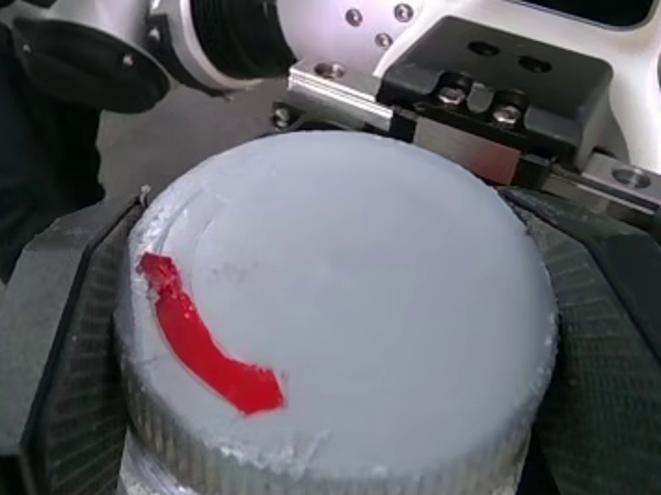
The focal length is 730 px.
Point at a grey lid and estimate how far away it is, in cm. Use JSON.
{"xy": [339, 334], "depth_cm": 7.3}
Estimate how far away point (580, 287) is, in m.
0.076
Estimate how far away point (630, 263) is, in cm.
7.2
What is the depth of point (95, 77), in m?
0.312
